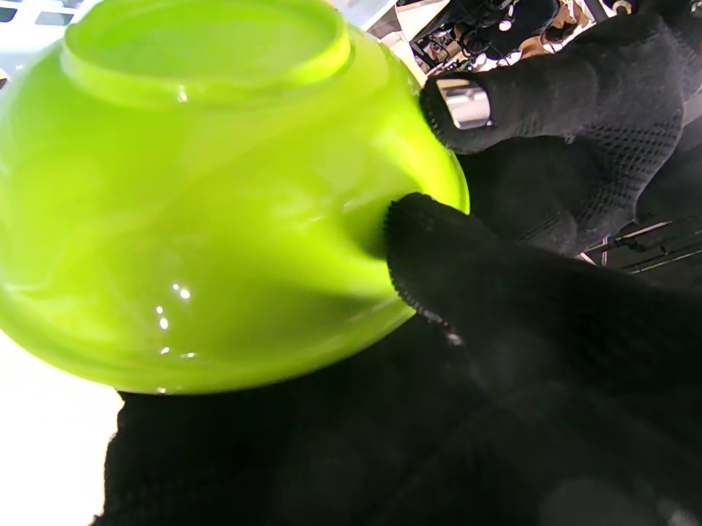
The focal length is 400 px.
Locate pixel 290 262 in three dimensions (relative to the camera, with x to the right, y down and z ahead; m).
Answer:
(-0.015, 0.000, 0.100)

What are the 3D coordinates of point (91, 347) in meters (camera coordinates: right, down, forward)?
(-0.062, 0.020, 0.095)

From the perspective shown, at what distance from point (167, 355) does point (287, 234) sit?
0.040 m

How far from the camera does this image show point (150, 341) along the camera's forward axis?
0.095 m

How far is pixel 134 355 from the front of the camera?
94 mm

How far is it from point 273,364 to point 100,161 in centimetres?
6.6

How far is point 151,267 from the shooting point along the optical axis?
0.097 metres

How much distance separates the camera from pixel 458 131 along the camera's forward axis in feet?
0.378

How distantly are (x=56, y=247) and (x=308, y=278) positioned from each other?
62mm

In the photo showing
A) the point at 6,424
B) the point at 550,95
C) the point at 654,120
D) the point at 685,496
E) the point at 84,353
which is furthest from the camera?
the point at 6,424

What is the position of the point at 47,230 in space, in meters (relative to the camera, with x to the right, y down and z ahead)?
(-0.075, -0.008, 0.099)

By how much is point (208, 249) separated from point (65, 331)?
0.039 metres

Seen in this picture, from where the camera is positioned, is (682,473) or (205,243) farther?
(205,243)

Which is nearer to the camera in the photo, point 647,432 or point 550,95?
point 647,432

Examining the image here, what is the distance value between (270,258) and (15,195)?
0.227 ft

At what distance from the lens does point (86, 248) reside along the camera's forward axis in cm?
9.7

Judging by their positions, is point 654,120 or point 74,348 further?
point 654,120

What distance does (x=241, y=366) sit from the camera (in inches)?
3.62

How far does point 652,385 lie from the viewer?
0.175 feet

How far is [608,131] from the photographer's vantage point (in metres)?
0.144

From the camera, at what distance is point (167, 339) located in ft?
0.311

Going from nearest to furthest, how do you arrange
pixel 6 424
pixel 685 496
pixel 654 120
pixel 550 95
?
pixel 685 496, pixel 550 95, pixel 654 120, pixel 6 424

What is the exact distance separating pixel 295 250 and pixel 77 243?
0.173 feet
